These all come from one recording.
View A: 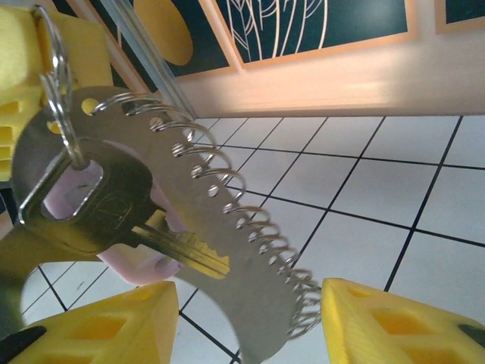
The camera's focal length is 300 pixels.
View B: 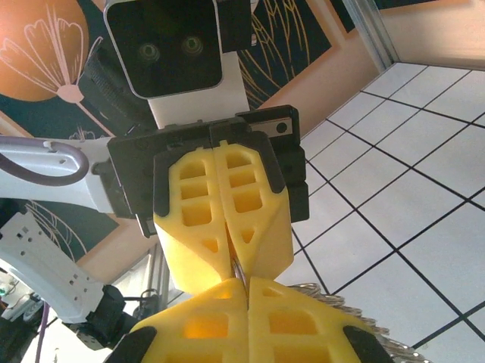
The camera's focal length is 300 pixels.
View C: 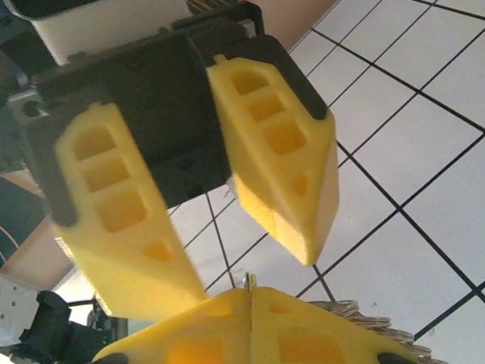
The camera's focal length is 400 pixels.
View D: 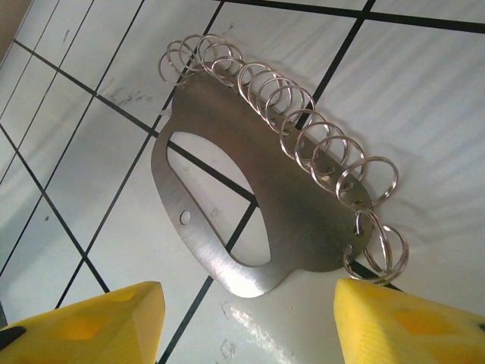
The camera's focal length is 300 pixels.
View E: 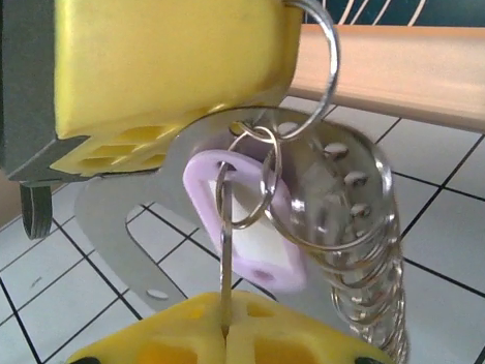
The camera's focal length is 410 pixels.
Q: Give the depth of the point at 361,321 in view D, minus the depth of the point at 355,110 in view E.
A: -51.2 cm
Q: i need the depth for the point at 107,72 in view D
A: About 25.8 cm
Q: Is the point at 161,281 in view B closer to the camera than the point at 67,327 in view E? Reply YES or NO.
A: NO
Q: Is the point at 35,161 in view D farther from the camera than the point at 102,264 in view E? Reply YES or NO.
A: NO
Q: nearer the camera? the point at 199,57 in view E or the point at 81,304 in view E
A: The point at 199,57 in view E
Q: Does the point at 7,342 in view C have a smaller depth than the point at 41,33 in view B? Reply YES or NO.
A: YES
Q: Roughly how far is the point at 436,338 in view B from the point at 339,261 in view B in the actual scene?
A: About 14.4 cm
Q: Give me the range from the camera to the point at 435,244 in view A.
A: About 28.9 cm
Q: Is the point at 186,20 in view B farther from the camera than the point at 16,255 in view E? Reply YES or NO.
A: NO
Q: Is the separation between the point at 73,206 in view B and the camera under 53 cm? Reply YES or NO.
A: NO
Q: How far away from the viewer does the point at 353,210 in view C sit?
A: About 41.2 cm
